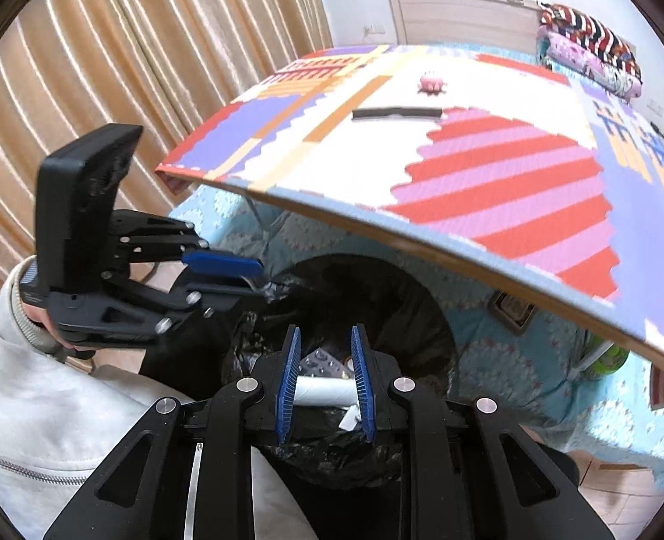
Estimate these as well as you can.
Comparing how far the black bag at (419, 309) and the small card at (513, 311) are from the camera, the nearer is the black bag.
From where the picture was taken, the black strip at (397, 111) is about 24.3 cm away.
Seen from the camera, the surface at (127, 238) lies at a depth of 15.3 cm.
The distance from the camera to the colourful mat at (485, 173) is 17.5 cm.
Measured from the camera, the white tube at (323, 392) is 33.1 cm away.
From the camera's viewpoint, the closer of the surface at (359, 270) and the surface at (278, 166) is the surface at (278, 166).
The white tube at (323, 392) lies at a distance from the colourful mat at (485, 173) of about 31.2 cm.
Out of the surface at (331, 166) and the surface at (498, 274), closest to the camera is the surface at (498, 274).
